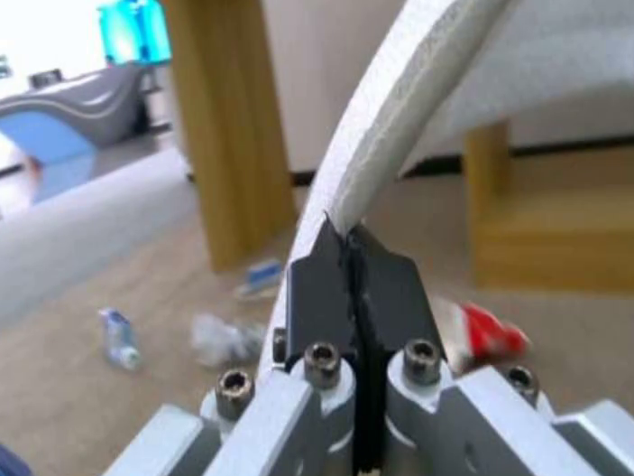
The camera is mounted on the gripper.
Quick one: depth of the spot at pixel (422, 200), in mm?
1253 mm.

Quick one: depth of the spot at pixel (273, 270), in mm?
1050 mm.

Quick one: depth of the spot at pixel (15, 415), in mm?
829 mm.

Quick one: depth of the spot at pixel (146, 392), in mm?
785 mm.

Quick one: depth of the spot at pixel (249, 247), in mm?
1298 mm.

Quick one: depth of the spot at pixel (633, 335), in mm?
602 mm.

